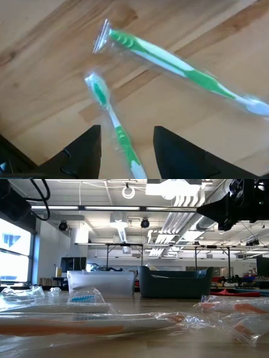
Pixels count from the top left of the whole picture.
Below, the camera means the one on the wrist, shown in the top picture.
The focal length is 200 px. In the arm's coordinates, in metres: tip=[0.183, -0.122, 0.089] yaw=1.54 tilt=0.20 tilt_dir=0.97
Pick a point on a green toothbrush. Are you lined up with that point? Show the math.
Green toothbrush: at (119, 140)
Where the gripper would land: (105, 85)
Offset right in the image ≈ 0.015 m
Offset up in the image ≈ -0.065 m
Image right, in the arm's axes = (cos(yaw), sin(yaw)) = (cos(1.54), sin(1.54)) = (0.031, 1.000)
Image up, in the arm's axes = (-sin(yaw), cos(yaw)) = (-1.000, 0.031)
Move = offset right × image right + offset up × image up = 0.015 × (0.031, 1.000) + (-0.065) × (-1.000, 0.031) = (0.065, 0.013) m
Goal = tip + move = (0.183, -0.122) + (0.065, 0.013) = (0.248, -0.109) m
Distance to move = √(0.065² + 0.013²) = 0.066 m
Lined up (within 0.02 m)? 0.066 ≥ 0.02, so no
